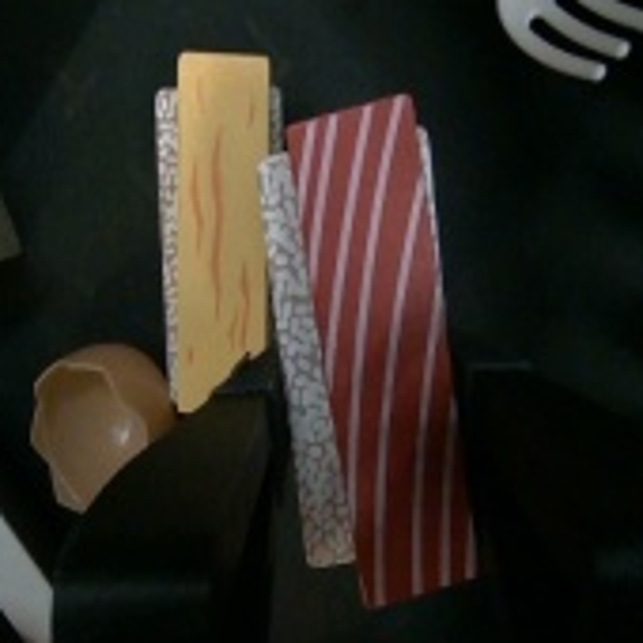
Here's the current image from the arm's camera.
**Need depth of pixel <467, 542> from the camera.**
The depth is 118 millimetres.

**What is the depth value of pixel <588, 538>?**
About 73 millimetres.

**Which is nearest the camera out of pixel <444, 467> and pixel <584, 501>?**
Pixel <584, 501> is in front.

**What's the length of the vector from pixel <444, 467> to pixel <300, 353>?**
Best guess: 33 millimetres.

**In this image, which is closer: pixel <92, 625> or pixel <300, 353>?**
Pixel <92, 625> is closest.

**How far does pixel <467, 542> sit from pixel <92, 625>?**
Close to 72 millimetres.

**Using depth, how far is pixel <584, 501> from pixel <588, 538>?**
About 4 millimetres.

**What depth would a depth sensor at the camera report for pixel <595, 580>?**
72 millimetres or so.

